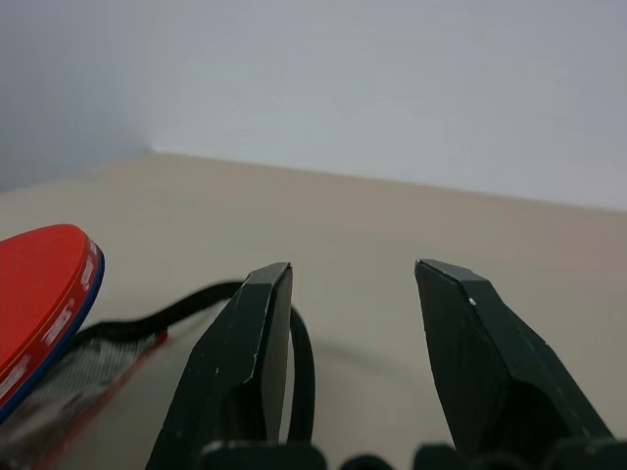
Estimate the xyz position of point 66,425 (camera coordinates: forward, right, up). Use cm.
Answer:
(21.3, -13.5, -10.6)

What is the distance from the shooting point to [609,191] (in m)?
0.464

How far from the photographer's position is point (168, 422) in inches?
2.33

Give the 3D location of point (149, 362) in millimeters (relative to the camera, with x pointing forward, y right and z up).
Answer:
(257, -106, -85)

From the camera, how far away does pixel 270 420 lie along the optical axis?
0.067 m

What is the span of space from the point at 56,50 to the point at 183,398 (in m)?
1.075

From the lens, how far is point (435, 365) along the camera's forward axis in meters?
0.088

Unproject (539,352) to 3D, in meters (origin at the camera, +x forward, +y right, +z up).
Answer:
(0.064, 0.038, -0.020)

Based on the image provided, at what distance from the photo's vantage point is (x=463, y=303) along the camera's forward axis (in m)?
0.073

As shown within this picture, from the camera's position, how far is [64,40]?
33.28 inches

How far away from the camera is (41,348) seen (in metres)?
0.118

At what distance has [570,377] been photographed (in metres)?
0.062

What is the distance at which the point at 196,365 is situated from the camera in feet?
0.208
